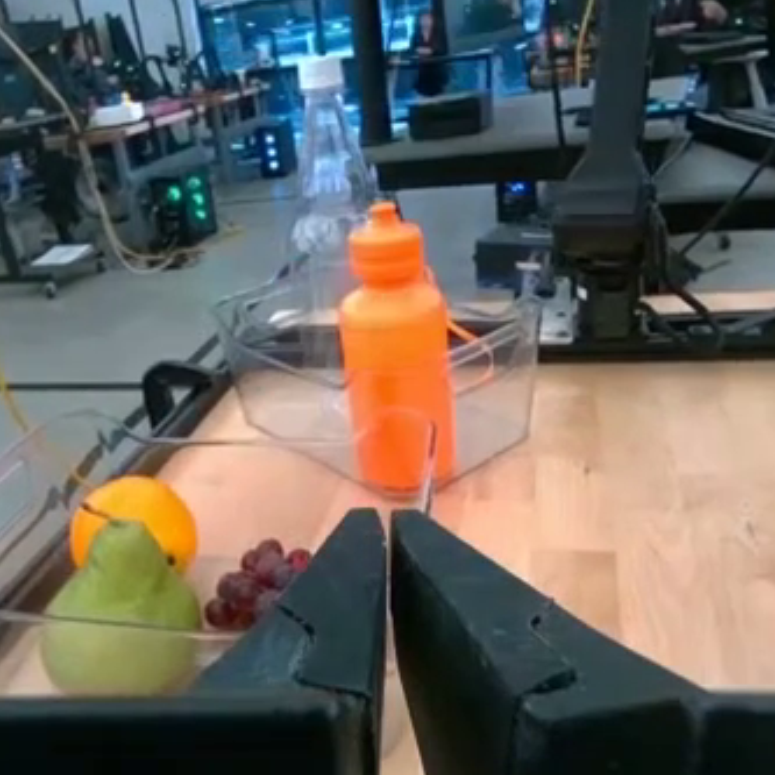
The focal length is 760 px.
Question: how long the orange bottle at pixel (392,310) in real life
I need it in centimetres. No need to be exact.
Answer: Best guess, 19cm.

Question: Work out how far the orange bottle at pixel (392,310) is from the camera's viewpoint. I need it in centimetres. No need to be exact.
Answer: Maybe 48cm.

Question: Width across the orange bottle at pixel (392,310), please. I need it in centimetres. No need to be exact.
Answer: Around 7cm, I'd say.

